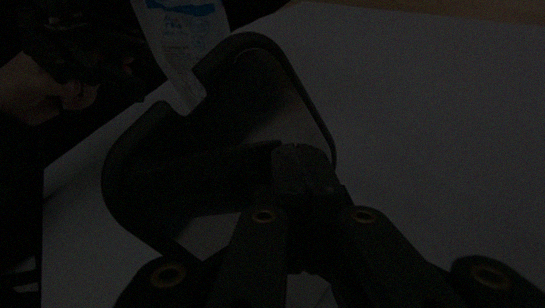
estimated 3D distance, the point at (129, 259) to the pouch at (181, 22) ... 21.2cm.
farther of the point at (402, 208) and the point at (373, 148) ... The point at (373, 148).
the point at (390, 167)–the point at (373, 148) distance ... 2.5cm.
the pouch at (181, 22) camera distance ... 22.6cm.
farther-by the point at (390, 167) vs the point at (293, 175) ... 13.8cm.
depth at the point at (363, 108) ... 28.3cm.
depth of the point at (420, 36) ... 32.1cm.
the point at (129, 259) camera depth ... 27.2cm.
